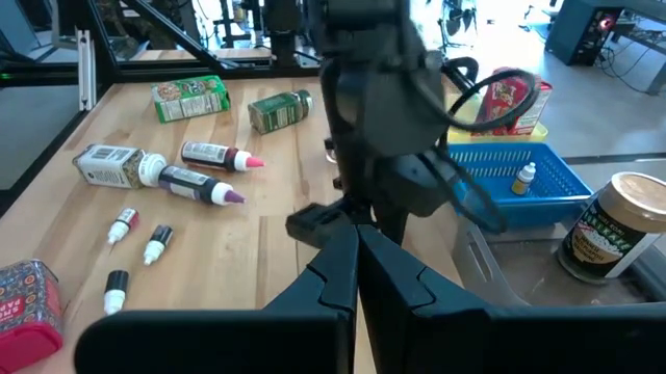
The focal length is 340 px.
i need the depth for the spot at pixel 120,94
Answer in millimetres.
Maybe 666 mm.

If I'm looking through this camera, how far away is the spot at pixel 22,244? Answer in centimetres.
Estimated at 38.4 cm.

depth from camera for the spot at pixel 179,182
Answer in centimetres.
The spot at pixel 179,182 sits about 42.8 cm away.

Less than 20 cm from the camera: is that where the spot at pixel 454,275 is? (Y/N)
N

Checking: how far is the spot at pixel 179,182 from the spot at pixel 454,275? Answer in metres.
The distance is about 0.348 m.

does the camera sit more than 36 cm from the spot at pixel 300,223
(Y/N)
N

